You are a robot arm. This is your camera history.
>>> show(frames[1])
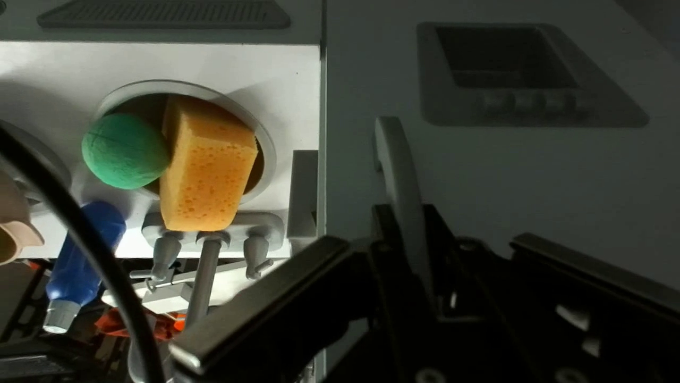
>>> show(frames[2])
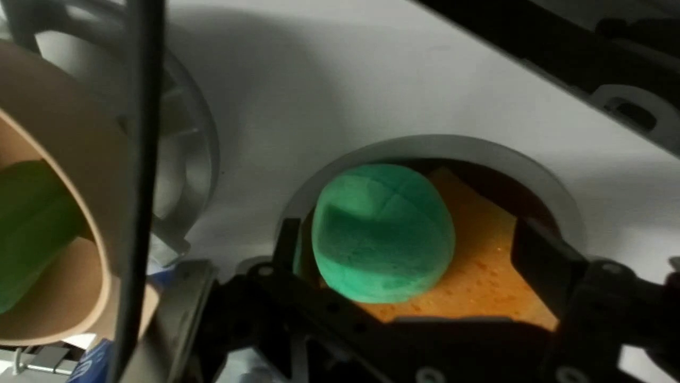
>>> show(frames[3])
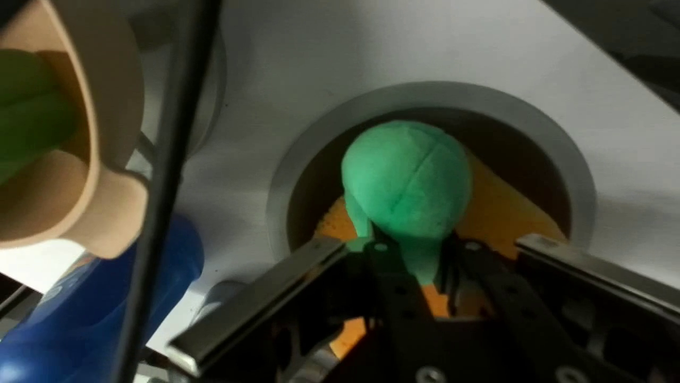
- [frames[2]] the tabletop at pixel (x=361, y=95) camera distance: 173 millimeters
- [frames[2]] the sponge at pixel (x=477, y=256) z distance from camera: 182 millimeters
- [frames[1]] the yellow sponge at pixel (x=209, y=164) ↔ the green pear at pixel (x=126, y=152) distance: 63 millimeters
